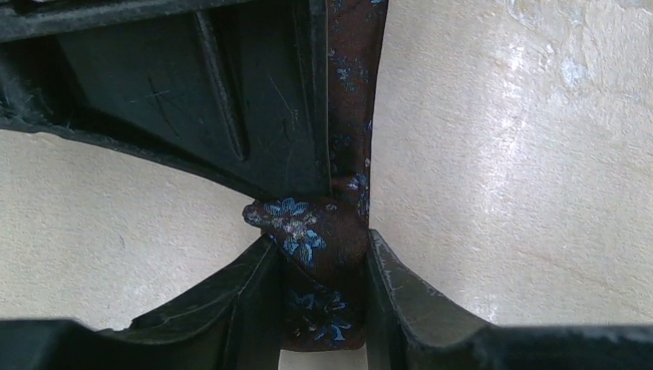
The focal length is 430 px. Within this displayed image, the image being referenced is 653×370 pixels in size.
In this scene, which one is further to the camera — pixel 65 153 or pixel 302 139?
pixel 65 153

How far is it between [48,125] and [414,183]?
11.1cm

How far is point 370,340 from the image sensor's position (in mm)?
123

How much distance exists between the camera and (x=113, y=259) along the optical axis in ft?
0.53

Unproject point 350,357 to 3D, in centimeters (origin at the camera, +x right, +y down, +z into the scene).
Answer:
(0.9, 6.2, 15.7)

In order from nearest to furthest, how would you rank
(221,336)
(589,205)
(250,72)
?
(221,336) → (250,72) → (589,205)

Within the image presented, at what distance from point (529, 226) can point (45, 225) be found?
0.18m

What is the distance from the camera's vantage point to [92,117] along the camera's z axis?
9.9 cm

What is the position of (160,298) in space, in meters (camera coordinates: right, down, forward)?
(-0.060, 0.041, 0.160)

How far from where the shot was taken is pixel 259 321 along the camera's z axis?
10.0cm

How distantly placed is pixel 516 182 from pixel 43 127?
0.470 ft

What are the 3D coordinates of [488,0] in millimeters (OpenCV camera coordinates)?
(61, -69, 155)

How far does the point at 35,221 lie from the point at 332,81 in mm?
120

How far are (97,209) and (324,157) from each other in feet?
0.30

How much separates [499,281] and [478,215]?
0.98 inches

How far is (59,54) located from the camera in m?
0.09

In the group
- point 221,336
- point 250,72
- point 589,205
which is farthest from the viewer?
point 589,205

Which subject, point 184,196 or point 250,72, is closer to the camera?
point 250,72

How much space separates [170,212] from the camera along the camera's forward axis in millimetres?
160

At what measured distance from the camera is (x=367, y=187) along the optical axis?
0.15m

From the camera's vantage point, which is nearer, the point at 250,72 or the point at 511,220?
the point at 250,72

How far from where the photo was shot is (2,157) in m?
0.16

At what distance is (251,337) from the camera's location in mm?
93
